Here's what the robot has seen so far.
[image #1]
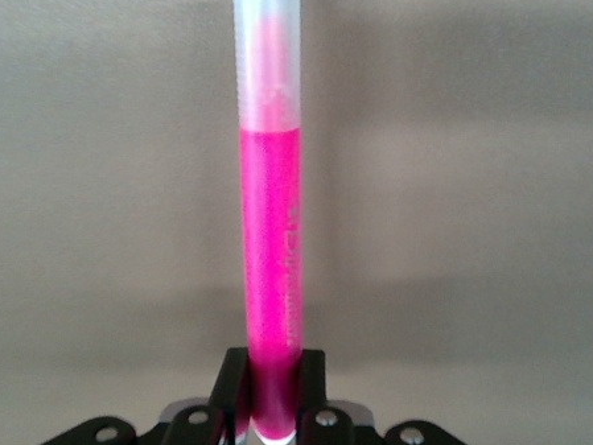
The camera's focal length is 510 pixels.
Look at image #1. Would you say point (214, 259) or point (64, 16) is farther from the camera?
point (214, 259)

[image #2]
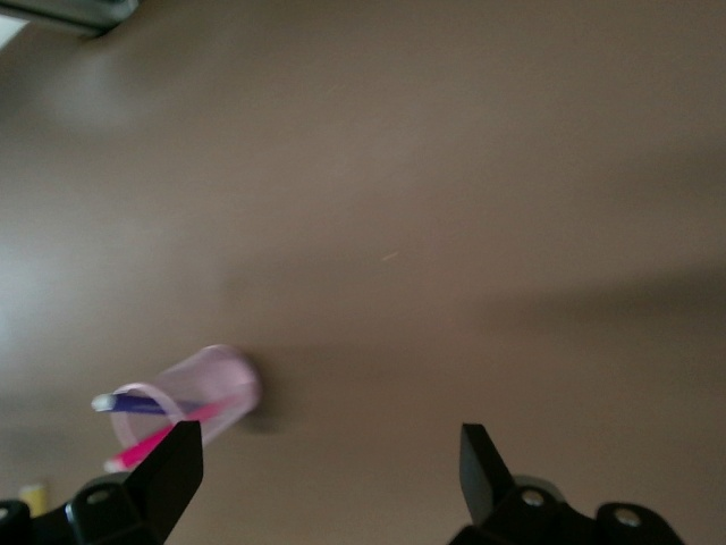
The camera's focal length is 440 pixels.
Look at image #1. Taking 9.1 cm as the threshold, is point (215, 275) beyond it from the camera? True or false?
True

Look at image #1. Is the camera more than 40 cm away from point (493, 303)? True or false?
False

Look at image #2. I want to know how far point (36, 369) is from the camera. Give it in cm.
64.4

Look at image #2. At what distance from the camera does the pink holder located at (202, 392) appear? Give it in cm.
41.4

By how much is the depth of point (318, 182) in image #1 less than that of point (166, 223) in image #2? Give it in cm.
28.5

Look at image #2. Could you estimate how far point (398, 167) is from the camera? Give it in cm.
33.1

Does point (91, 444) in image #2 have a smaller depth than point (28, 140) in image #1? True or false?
False

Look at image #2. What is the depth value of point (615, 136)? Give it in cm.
26.7

